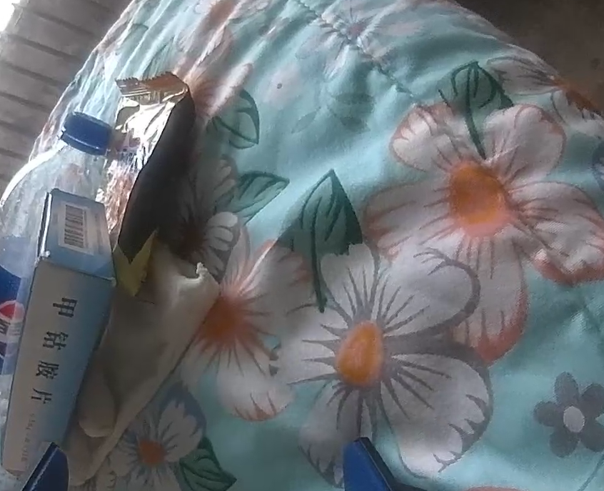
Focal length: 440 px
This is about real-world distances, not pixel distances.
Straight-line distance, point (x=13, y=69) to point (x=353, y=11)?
~226.1 cm
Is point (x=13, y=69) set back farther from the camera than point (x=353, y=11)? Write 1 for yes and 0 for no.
1
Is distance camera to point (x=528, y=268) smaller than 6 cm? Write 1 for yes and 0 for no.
0
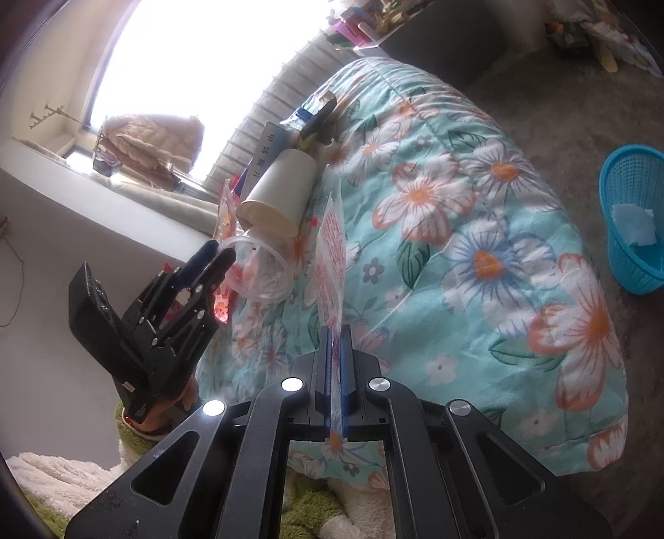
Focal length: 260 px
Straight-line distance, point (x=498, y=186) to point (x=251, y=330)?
~28.2 cm
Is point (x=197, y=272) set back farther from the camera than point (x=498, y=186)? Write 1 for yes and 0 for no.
1
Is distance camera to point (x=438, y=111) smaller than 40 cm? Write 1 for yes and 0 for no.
1
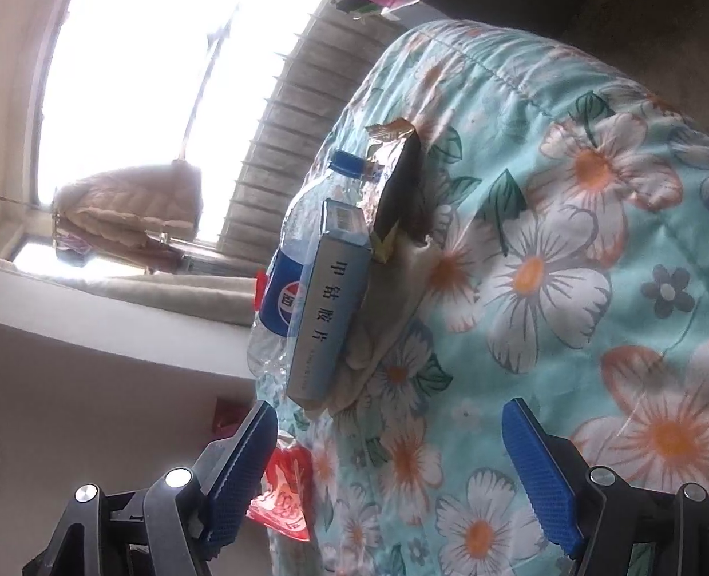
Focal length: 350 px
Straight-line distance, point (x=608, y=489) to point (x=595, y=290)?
~7.4 cm
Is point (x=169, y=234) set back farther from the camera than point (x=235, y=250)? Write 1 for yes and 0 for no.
0
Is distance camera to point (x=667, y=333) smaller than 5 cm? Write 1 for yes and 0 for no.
0
